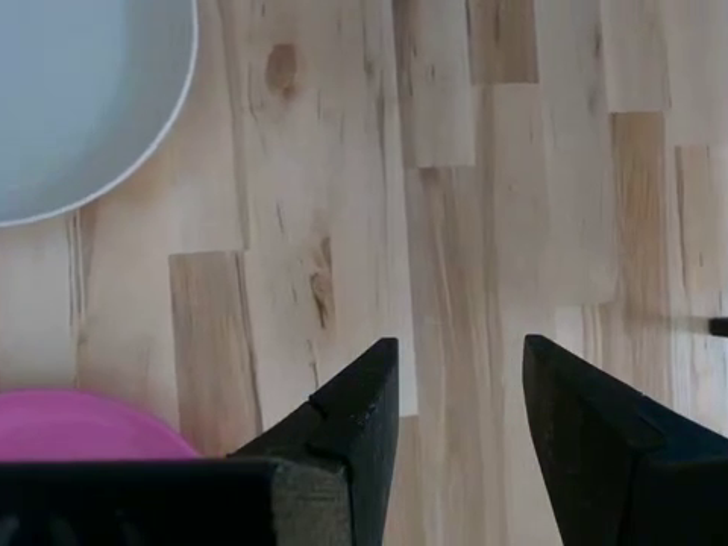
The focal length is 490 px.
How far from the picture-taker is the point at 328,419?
2.68 inches

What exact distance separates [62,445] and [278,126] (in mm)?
202

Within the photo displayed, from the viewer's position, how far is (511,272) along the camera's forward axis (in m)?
0.29

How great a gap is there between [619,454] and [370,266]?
0.23m

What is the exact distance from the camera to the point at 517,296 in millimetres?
289

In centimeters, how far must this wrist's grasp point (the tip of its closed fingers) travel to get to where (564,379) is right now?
3.1

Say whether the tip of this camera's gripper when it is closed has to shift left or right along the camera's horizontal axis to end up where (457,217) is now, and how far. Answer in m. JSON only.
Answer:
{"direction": "right", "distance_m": 0.033}

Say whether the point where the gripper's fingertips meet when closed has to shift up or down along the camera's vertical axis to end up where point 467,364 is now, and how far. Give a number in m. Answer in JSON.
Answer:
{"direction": "down", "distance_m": 0.036}

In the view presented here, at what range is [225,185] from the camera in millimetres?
284

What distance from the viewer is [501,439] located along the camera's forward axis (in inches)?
11.30

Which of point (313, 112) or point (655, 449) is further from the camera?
point (313, 112)

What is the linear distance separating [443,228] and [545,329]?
3.46 inches

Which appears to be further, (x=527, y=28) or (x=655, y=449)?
(x=527, y=28)

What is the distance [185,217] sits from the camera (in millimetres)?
283

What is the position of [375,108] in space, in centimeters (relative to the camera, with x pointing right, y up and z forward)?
(0.8, 9.6, 28.7)

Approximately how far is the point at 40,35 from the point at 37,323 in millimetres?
154

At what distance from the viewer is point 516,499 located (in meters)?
0.29

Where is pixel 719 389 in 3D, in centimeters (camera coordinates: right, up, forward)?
(23.0, -7.5, 29.2)

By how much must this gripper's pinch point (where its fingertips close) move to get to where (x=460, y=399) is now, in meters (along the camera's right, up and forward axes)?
(0.035, -0.056, 0.179)

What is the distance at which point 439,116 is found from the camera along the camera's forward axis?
0.29m

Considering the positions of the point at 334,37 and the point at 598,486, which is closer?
the point at 598,486

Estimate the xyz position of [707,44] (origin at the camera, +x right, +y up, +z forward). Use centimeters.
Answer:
(22.4, 14.9, 29.6)

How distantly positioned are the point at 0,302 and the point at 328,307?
17.0cm

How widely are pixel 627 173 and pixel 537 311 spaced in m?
0.10

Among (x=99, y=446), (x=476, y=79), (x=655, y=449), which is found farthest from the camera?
(x=476, y=79)

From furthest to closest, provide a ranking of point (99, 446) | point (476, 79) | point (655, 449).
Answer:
point (476, 79) → point (99, 446) → point (655, 449)

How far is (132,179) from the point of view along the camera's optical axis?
282mm
